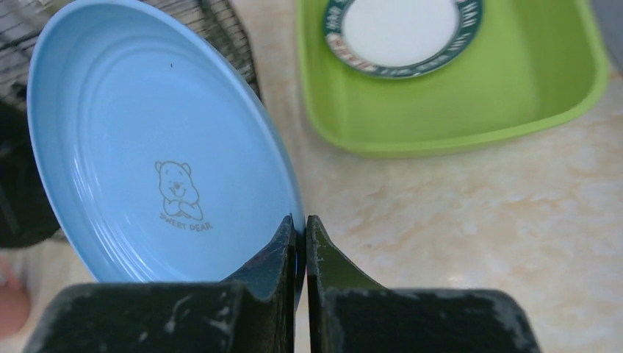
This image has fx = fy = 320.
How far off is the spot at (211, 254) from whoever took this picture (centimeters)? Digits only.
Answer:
18.9
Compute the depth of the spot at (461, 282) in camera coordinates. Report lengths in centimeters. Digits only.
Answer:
31.7
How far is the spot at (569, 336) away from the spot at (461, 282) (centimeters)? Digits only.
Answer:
9.7
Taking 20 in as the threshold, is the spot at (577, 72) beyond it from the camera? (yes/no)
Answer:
no
